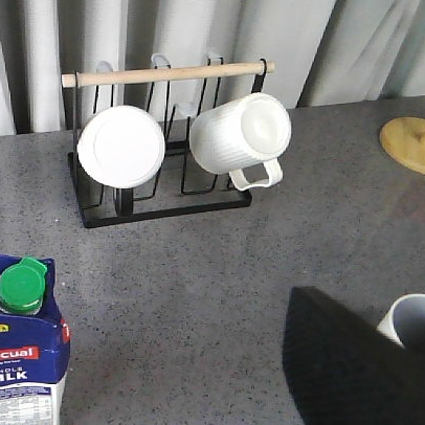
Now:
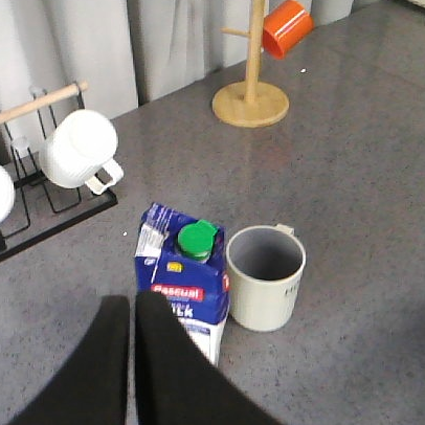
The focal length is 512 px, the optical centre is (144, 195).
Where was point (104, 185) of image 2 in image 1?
[249, 183]
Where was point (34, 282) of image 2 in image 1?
[142, 259]
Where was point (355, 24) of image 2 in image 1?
out of view
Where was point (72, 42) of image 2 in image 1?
[261, 16]
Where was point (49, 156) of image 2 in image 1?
[207, 131]
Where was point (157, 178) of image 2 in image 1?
[300, 193]
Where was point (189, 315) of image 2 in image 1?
hidden
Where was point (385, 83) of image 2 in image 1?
out of view
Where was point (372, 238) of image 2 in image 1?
out of view
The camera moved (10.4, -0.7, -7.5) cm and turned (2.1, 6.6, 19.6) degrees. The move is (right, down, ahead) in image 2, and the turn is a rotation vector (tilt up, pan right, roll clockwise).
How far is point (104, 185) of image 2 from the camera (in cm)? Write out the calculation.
Same point in image 1: (249, 183)
Lens distortion: small
Corrected for the turn = (249, 183) rotated by (-2.1, -6.6, -19.6) degrees = (183, 177)
Shift in x = 183 - 104 = 79 px
Pixels from centre = 183 - 144 = 39 px
Depth = (focal length × move right - pixels from centre × move ahead) / shift = (512 × 10.4 - 39 × (-7.5)) / 79 = (5324.8 - (-292.5)) / 79 = 5617.3 / 79 = 71.1 cm
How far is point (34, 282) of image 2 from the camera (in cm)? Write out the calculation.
Same point in image 1: (142, 259)
Lens distortion: small
Corrected for the turn = (142, 259) rotated by (-2.1, -6.6, -19.6) degrees = (109, 285)
Shift in x = 109 - 34 = 75 px
Pixels from centre = 109 - 144 = -35 px
Depth = (focal length × move right - pixels from centre × move ahead) / shift = (512 × 10.4 - (-35) × (-7.5)) / 75 = (5324.8 - 262.5) / 75 = 5062.3 / 75 = 67.5 cm
